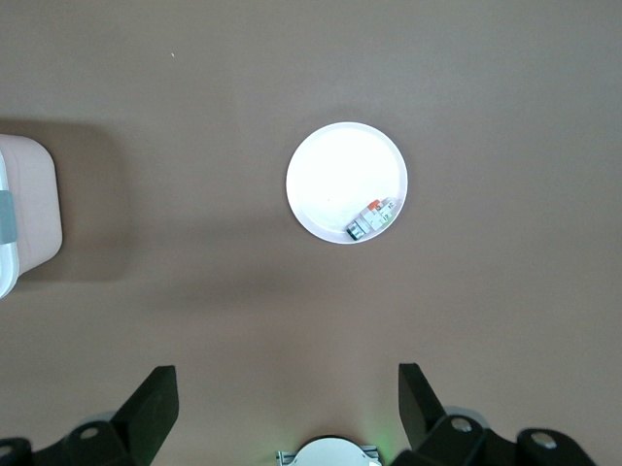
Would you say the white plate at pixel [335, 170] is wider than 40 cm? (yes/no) no
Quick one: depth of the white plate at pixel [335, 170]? 58.2 cm
